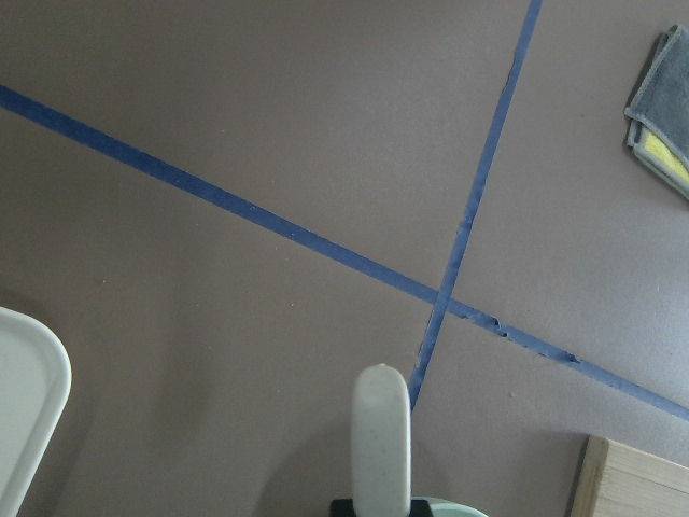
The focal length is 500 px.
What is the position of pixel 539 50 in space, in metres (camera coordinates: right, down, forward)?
(0.150, -0.163, 0.386)

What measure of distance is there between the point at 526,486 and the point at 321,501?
160mm

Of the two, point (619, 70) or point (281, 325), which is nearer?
point (281, 325)

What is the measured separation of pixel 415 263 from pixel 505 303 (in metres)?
0.081

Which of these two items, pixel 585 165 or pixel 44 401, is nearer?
pixel 44 401

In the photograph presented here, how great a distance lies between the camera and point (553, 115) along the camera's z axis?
15.33 inches

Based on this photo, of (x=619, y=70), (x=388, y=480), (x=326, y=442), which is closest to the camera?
(x=388, y=480)

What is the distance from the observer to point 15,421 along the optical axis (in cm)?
23.5

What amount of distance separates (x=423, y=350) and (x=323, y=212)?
11.4cm

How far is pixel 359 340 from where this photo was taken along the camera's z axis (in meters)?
0.315

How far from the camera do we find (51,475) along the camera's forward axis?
0.246 meters

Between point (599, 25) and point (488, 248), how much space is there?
0.223 metres

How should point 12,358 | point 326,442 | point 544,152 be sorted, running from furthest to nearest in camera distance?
point 544,152, point 326,442, point 12,358

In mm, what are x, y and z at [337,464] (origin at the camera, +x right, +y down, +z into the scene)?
(-5, 124, 306)

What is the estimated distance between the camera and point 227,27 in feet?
0.950

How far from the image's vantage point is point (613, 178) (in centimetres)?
41.4

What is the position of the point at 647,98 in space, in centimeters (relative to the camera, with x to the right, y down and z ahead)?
(25.6, -13.8, 42.2)

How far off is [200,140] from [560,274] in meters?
0.279

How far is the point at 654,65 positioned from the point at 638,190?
10.9 centimetres

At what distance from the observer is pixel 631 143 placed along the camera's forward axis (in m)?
0.419

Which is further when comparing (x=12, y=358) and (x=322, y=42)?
(x=322, y=42)

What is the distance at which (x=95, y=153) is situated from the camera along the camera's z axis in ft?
0.851

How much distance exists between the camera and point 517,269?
1.209 ft
